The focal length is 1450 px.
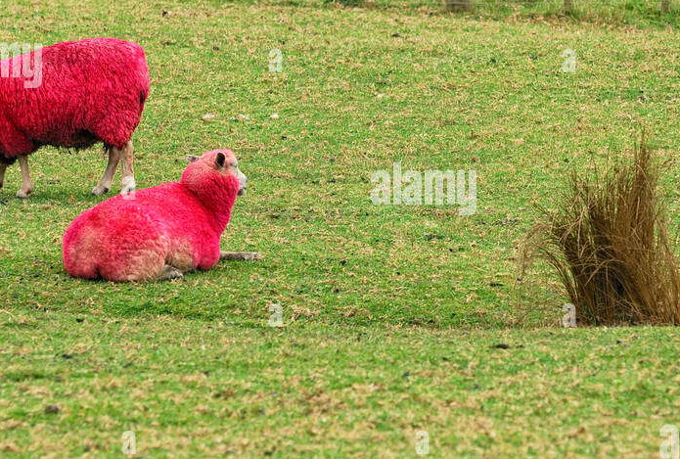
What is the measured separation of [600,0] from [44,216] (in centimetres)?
829

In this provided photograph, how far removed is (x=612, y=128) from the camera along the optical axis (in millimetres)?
12093

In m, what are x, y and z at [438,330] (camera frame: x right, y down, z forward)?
(0.53, 0.54, 7.74)

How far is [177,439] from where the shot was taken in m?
5.51

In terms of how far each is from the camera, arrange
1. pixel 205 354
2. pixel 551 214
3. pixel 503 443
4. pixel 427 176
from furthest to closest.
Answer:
pixel 427 176, pixel 551 214, pixel 205 354, pixel 503 443

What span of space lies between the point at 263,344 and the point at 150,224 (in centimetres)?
178

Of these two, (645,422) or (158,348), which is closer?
(645,422)

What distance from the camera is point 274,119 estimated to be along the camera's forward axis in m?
12.8

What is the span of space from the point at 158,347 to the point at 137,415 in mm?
1211

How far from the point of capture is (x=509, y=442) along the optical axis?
5.34 m

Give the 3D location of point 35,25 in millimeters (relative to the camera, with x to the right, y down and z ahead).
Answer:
(-3147, -2109, 15215)

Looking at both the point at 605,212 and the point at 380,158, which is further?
the point at 380,158

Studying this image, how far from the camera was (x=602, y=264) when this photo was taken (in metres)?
7.84

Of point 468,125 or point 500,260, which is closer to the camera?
point 500,260

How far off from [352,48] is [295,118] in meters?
2.07

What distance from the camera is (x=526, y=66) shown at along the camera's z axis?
13.9 metres

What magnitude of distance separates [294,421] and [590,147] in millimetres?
6397

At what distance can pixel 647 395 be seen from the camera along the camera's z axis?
588 centimetres

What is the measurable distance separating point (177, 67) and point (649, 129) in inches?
188

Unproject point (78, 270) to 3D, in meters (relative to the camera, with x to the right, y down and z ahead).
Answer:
(-1.53, 0.24, 8.57)

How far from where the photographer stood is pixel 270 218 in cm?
1024

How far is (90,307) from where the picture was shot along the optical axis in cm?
811

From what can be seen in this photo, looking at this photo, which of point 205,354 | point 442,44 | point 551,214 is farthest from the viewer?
point 442,44
